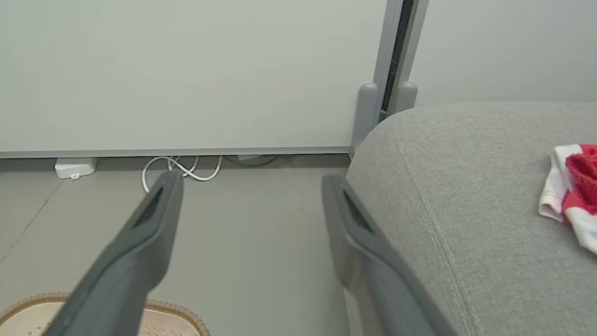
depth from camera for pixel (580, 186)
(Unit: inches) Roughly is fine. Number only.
11
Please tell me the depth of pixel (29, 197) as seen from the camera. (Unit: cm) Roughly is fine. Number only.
77
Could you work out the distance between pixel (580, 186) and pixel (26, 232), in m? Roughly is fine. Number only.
0.90
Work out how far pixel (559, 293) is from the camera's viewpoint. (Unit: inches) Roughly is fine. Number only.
10
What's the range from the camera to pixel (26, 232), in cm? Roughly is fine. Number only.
68
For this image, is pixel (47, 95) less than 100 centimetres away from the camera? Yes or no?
yes
